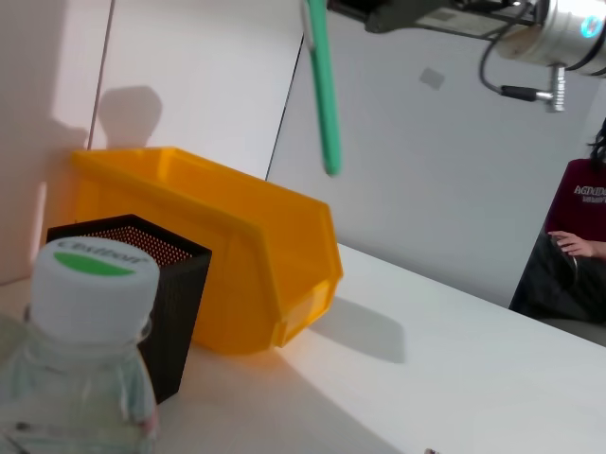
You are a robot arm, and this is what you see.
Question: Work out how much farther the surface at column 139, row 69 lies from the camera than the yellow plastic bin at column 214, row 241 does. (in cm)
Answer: 11.5

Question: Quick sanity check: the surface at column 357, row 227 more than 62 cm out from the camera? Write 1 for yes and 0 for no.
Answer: 1

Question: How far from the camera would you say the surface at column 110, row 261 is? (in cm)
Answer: 15.3

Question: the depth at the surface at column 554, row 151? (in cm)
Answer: 74.6

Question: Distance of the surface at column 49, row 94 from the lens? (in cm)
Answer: 46.7

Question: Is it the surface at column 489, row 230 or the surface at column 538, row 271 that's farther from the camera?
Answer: surface at column 538, row 271

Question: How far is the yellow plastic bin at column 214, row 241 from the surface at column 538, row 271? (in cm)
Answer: 165.0

